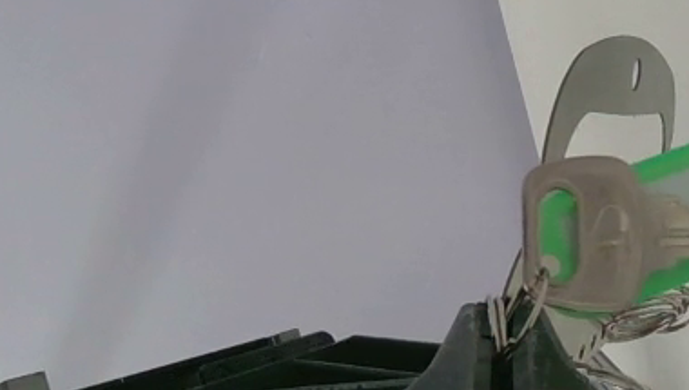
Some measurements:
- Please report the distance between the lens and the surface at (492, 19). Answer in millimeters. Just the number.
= 784
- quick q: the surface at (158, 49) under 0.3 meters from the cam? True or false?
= False
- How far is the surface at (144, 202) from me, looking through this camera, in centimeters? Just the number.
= 80.6
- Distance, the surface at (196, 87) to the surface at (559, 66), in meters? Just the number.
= 0.347
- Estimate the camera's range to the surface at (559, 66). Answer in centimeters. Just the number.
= 62.8
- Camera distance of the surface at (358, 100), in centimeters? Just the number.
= 79.5
